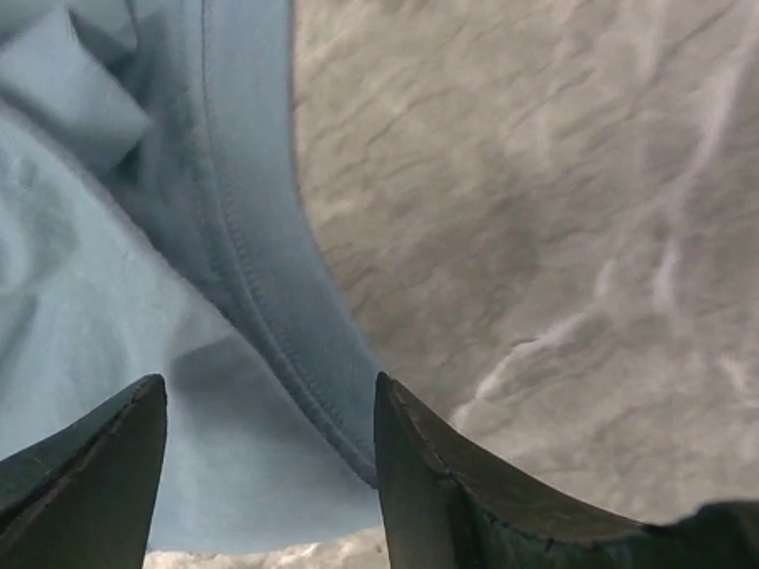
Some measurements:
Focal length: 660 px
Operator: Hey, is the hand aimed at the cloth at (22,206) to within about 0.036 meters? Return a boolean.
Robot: False
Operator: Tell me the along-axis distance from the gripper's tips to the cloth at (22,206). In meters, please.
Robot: 0.042 meters.
